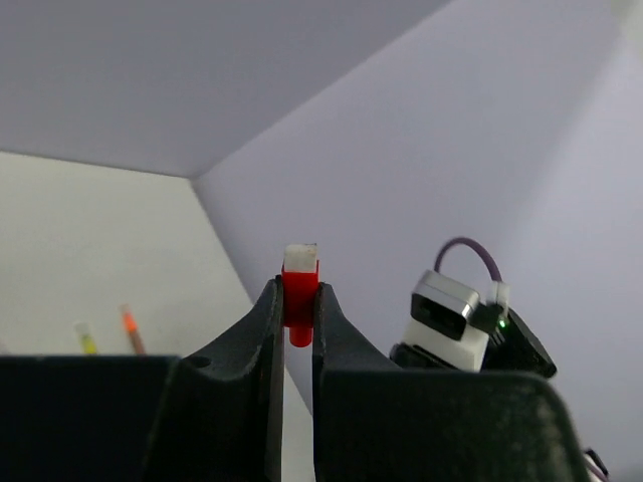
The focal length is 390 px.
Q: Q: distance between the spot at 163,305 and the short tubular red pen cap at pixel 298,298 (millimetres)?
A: 552
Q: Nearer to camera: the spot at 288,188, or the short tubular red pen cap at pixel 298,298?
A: short tubular red pen cap at pixel 298,298
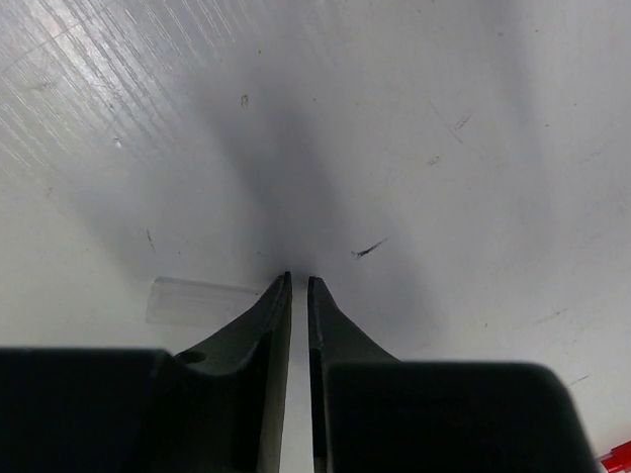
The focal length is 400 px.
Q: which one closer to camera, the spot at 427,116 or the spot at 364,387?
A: spot at 364,387
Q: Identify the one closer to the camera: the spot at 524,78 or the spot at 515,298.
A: spot at 524,78
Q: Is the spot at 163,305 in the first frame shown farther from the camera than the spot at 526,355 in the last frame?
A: Yes.
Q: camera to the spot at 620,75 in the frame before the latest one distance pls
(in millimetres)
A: 690
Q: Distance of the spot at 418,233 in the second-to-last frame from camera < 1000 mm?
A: Yes.
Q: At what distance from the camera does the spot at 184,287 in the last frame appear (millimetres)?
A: 145
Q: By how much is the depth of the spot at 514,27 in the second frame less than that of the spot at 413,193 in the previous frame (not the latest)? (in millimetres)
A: 688
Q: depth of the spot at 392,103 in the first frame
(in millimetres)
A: 803
